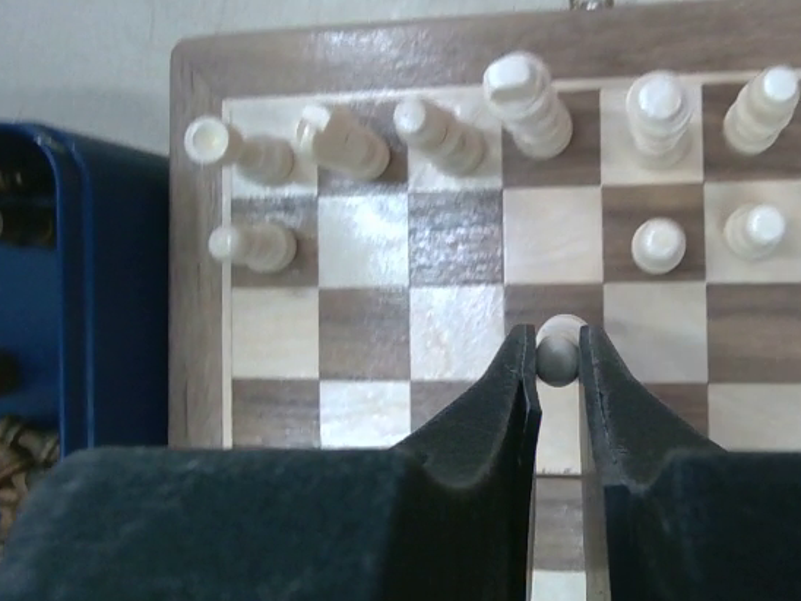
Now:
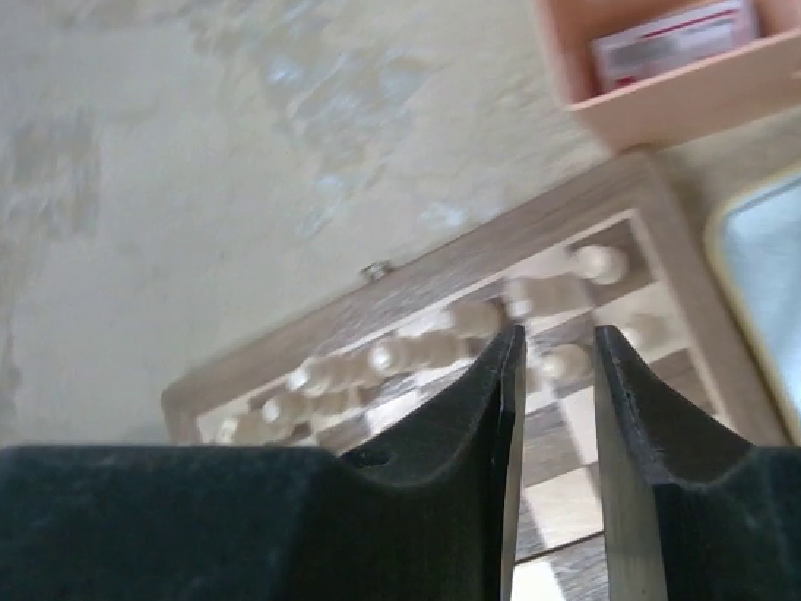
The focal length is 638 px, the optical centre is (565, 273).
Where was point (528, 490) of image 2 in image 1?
[715, 386]
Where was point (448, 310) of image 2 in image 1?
[696, 93]
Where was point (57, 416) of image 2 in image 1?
out of view
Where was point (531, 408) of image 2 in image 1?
[767, 277]
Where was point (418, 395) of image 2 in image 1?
[602, 197]
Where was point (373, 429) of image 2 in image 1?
[507, 214]
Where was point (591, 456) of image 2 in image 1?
out of view
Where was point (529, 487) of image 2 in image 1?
[719, 383]
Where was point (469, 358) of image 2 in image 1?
[700, 174]
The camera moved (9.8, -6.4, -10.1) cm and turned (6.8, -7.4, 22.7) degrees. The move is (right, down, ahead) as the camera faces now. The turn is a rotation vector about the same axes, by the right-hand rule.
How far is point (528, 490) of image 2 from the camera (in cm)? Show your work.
Match in image 1: (715, 386)
Lens distortion: small
Without the rotation = (715, 386) rotated by (-6.8, 7.4, -22.7) degrees = (858, 382)
Parallax in x = 858 - 528 = 330 px
Pixels from centre = 858 - 565 = 293 px
Depth = (focal length * move right - pixels from centre * move ahead) / parallax = (638 * 9.8 - 293 * (-10.1)) / 330 = (6252.4 - (-2959.3)) / 330 = 9211.7 / 330 = 27.9 cm
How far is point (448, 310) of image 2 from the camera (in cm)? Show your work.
Match in image 1: (696, 93)
Lens distortion: small
Without the rotation = (696, 93) rotated by (-6.8, 7.4, -22.7) degrees = (711, 115)
Parallax in x = 711 - 448 = 263 px
Pixels from centre = 711 - 565 = 146 px
Depth = (focal length * move right - pixels from centre * move ahead) / parallax = (638 * 9.8 - 146 * (-10.1)) / 263 = (6252.4 - (-1474.6)) / 263 = 7727 / 263 = 29.4 cm
